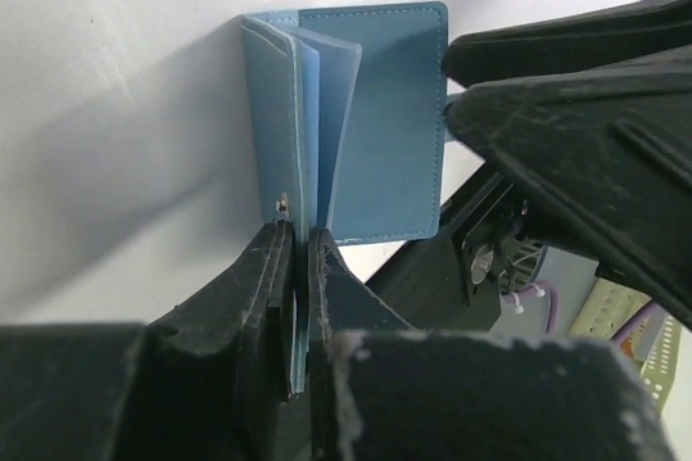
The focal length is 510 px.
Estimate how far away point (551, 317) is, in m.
0.514
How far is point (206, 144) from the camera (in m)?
0.189
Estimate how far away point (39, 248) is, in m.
0.155
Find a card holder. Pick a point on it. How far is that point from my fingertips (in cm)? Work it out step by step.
Where the fingertips would meet: pixel (300, 230), depth ≈ 15.0 cm
Card holder: pixel (346, 82), depth ≈ 13.9 cm
Ahead = object depth - fingertip depth = 13.9 - 15.0 = -1.1 cm
Right of the fingertips ≈ 1.3 cm
Down from the fingertips ≈ -4.2 cm
Distance = √(ahead² + right² + down²) = √((-1.1)² + 1.3² + (-4.2)²) = 4.5 cm
